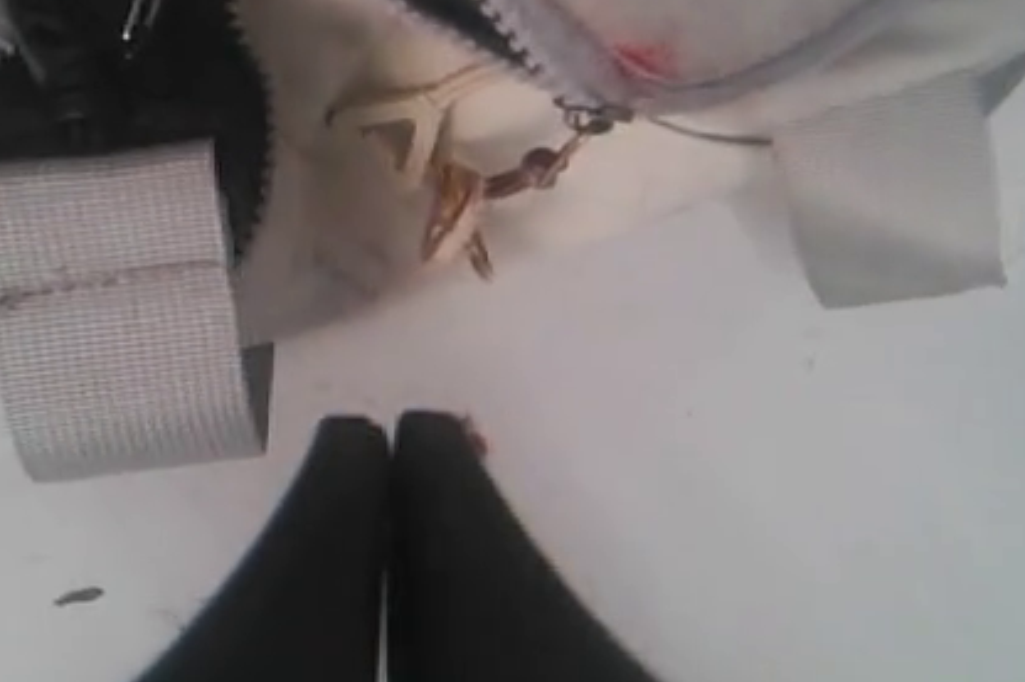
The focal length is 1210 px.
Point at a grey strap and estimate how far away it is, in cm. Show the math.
Pixel: (104, 247)
Endpoints: (84, 158), (143, 465)
Size in the image = √((143 − 84)² + (465 − 158)²) = 313 px
Real size ≈ 4.7 cm
Distance = focal length × real size / size in the image = 1210 × 4.7 / 313 = 18.2 cm
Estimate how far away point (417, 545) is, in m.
0.093
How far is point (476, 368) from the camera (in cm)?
27.0
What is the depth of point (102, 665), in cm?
23.3
